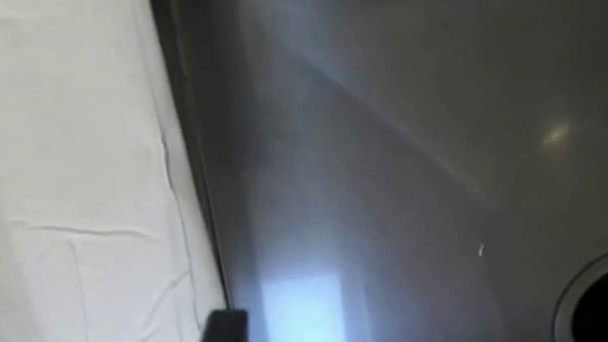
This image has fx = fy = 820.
State how much farther from the camera the steel sink at (397,77) is than the surface at (57,85). Report lengths in mm. 181
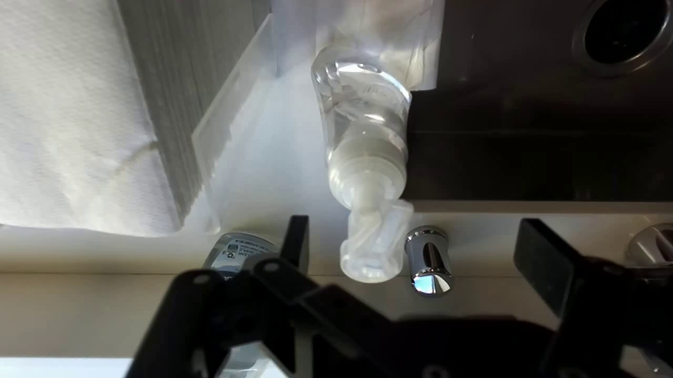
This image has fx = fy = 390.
State how much farther from the camera the broad whitish collar at (366,170) is than the surface at (222,342). Report lengths in mm. 80
